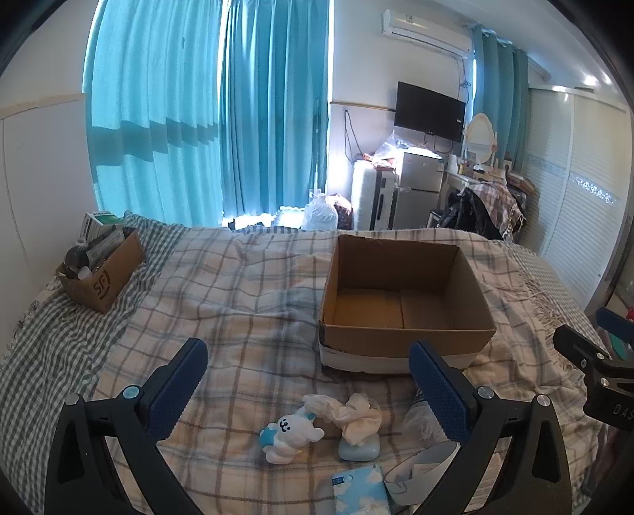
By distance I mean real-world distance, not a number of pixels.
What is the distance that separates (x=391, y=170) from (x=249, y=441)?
1.894 meters

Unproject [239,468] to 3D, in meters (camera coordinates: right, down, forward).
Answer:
(-0.076, 0.221, 0.199)

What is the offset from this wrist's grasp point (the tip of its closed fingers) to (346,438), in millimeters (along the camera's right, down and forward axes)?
(41, 145, 85)

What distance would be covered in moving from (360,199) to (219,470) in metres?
1.885

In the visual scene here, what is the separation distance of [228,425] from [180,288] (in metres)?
0.280

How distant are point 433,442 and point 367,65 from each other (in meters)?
2.417

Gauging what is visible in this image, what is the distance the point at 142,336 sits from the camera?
13.27 inches

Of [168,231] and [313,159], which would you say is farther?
[313,159]

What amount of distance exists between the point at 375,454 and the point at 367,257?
30.3 centimetres

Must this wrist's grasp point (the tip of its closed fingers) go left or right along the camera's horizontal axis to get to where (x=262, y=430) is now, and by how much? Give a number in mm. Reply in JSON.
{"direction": "left", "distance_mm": 55}

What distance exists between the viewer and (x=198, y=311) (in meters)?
0.387

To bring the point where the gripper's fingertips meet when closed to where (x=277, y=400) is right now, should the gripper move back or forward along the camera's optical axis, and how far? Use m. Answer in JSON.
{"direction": "forward", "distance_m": 0.140}

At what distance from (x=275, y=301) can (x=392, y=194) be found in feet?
5.457

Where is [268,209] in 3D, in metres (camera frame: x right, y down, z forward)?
(-0.381, -0.608, 2.328)

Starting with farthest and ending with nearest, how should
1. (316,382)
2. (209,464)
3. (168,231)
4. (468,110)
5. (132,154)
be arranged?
(468,110), (132,154), (168,231), (316,382), (209,464)

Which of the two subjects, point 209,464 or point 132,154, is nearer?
point 209,464

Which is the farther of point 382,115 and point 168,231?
point 382,115

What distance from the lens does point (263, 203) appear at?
2.311 metres

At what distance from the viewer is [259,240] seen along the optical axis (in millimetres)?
595

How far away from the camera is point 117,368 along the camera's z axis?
10.80 inches

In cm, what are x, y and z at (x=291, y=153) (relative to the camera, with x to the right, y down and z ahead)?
(-14.8, -107.2, 204.8)

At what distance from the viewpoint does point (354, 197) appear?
200.2 cm

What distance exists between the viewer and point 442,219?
1.277 meters

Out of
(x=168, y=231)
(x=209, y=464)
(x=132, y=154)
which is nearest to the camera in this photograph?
(x=209, y=464)

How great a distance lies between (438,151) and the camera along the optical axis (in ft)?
6.262

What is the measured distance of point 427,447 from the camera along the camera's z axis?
0.677 ft

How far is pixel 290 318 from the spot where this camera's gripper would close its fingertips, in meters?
0.246
